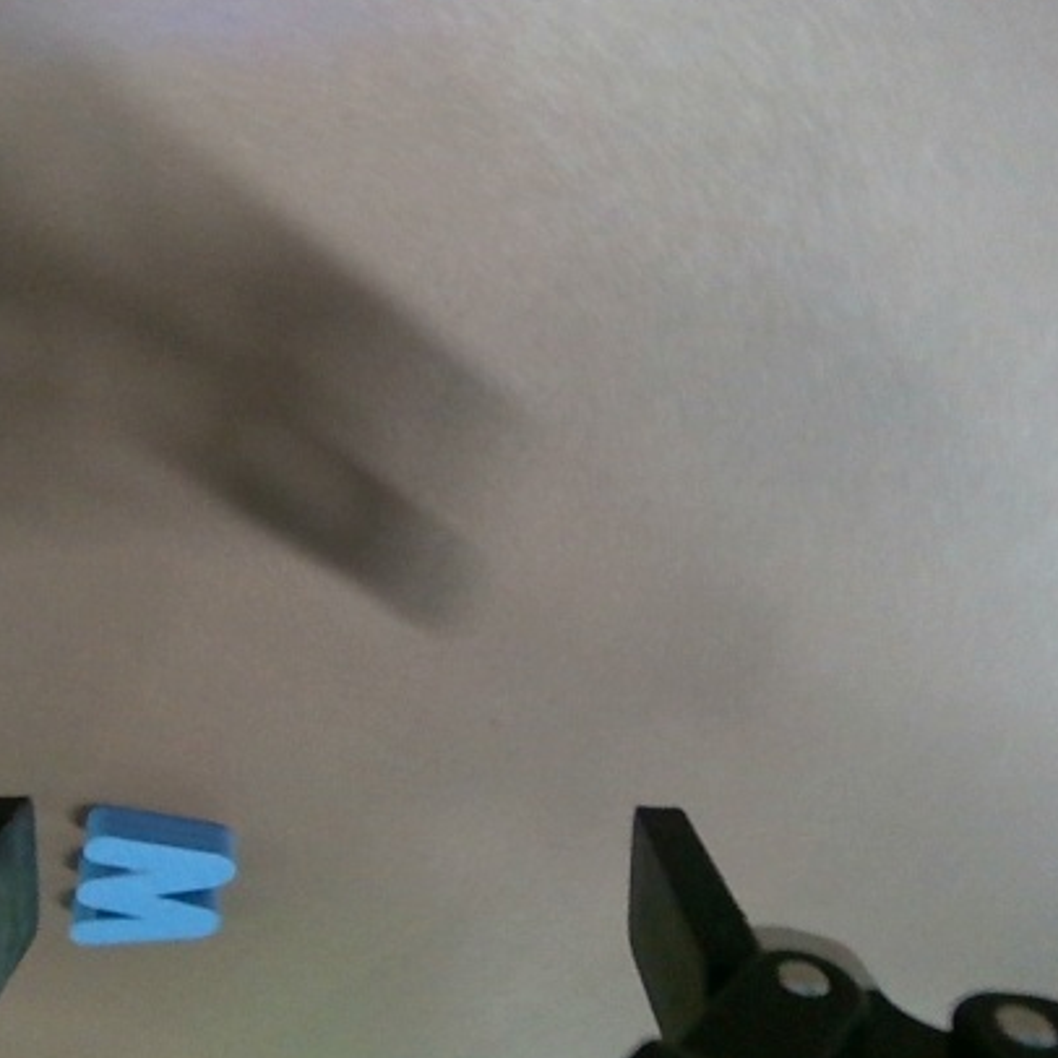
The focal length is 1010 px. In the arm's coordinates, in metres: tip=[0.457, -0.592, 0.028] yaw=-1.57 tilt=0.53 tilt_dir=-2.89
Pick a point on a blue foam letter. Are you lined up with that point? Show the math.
Blue foam letter: pixel (157, 866)
Spot straight below the gripper: (317, 693)
Offset right in the picture ≈ -0.036 m
Offset up in the picture ≈ -0.041 m
Picture right, in the arm's axes = (cos(yaw), sin(yaw)) = (cos(-1.57), sin(-1.57)) = (0.001, -1.000)
Picture up, in the arm's axes = (-sin(yaw), cos(yaw)) = (1.000, 0.001)
Move = offset right × picture right + offset up × picture up = -0.036 × (0.001, -1.000) + (-0.041) × (1.000, 0.001) = (-0.041, 0.036) m
New position = tip + move = (0.457, -0.592) + (-0.041, 0.036) = (0.416, -0.556) m
Distance to move = √((-0.041)² + 0.036²) = 0.055 m
Lined up (within 0.02 m)? 0.055 ≥ 0.02, so no
